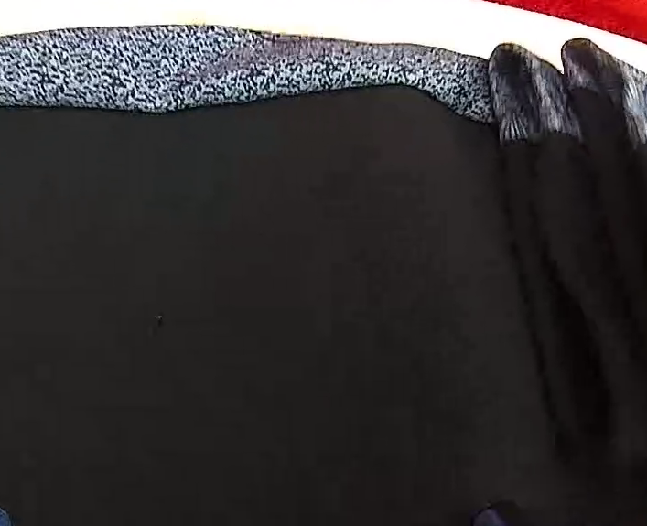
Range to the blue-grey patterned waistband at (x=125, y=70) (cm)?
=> Roughly 16.7 cm.
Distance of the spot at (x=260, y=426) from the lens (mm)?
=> 135 mm from the camera.
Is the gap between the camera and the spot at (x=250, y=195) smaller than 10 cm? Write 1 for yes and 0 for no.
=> 0
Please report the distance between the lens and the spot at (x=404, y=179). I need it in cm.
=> That's 16.5 cm.
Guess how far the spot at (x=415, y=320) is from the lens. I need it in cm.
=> It's 14.8 cm away.
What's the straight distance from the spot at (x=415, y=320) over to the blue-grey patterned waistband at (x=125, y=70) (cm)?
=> 11.8 cm
